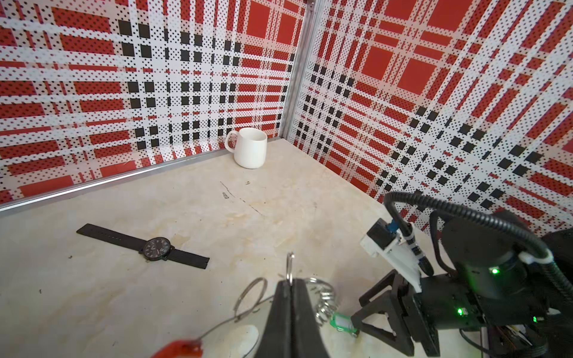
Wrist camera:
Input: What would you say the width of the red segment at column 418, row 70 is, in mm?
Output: Around 65 mm.
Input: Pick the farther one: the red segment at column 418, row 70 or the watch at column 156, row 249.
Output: The red segment.
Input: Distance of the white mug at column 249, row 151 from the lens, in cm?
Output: Around 56.4 cm.
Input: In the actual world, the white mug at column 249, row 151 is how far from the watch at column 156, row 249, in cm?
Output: Around 31.1 cm.
